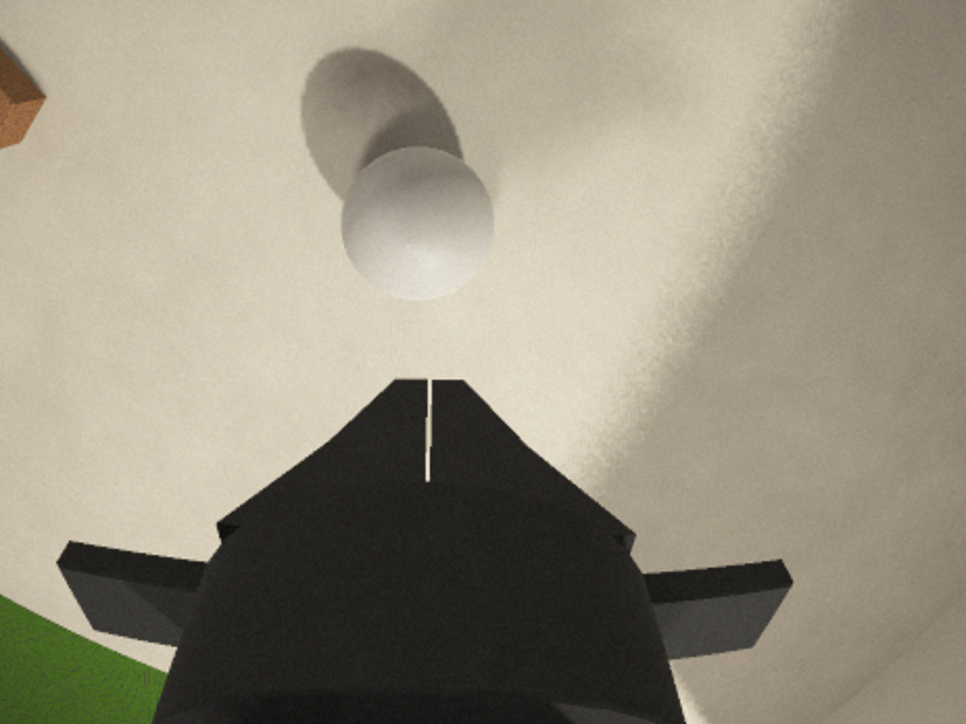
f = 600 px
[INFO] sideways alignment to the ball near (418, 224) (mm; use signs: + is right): -5
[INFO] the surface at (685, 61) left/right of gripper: right
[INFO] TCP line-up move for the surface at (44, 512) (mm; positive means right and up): (-271, -195)
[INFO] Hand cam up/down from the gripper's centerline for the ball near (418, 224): up
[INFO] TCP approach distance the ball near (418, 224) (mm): 71
